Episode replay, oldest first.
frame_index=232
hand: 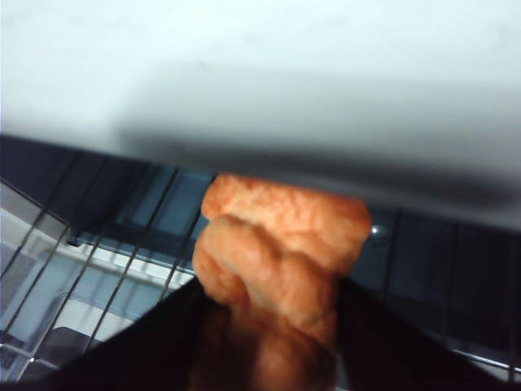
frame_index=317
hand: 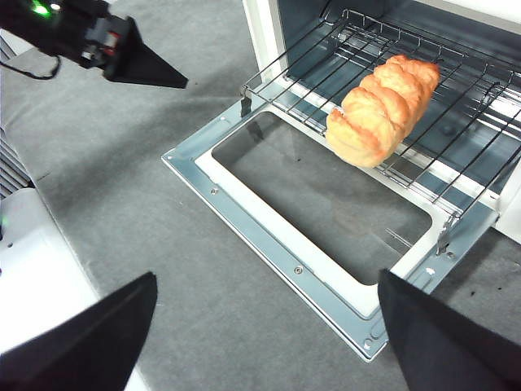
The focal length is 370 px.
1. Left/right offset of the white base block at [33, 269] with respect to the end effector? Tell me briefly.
Around 256 mm left.
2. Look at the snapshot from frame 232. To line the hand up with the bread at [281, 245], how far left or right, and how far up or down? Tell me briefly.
3 mm right and 25 mm up, roughly.
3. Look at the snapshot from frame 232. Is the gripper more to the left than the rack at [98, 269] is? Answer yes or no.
No
